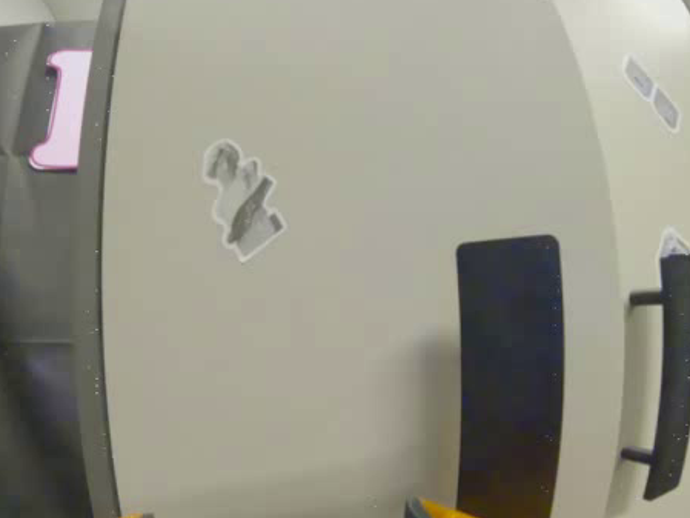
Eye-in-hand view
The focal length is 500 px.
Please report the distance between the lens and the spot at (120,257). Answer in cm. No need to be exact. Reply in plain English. Measured from the camera, the spot at (120,257) is 27 centimeters away.
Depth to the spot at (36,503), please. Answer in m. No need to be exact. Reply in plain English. Looking through the camera, the spot at (36,503) is about 0.67 meters away.
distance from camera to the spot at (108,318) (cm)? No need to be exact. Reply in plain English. The camera is separated from the spot at (108,318) by 26 centimeters.
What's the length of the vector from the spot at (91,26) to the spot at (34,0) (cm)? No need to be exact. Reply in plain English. A straight line from the spot at (91,26) to the spot at (34,0) would be 203 centimeters long.
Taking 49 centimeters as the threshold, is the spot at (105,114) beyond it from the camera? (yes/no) no
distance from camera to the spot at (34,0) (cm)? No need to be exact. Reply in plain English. The spot at (34,0) sits 216 centimeters from the camera.
